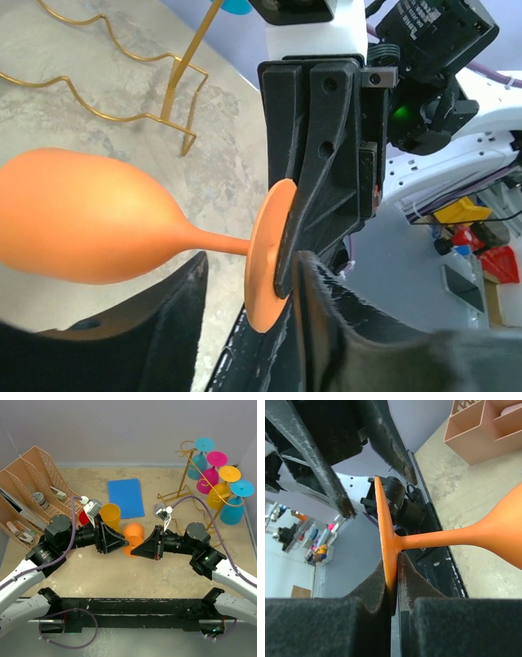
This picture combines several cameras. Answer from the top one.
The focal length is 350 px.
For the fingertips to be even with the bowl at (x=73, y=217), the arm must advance 3.2 cm.
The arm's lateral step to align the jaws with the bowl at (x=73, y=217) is 9.6 cm left.
